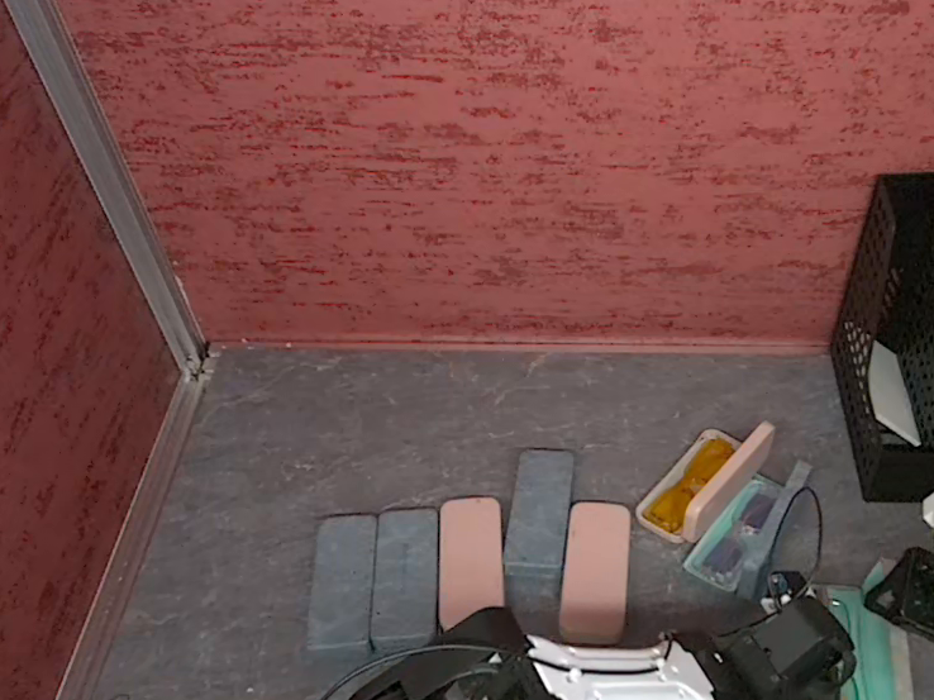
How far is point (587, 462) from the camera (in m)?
1.113
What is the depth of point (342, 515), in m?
1.041
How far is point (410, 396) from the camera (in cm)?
118.8
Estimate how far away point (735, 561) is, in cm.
99.6
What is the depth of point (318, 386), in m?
1.194
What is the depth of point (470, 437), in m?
1.143
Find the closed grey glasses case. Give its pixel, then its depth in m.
(346, 547), 0.999 m
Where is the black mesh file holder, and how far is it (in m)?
(892, 351), 1.219 m
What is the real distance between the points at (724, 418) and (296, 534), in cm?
53.8
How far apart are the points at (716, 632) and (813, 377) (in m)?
0.555
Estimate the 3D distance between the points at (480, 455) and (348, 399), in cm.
19.9
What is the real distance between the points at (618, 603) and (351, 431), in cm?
41.6
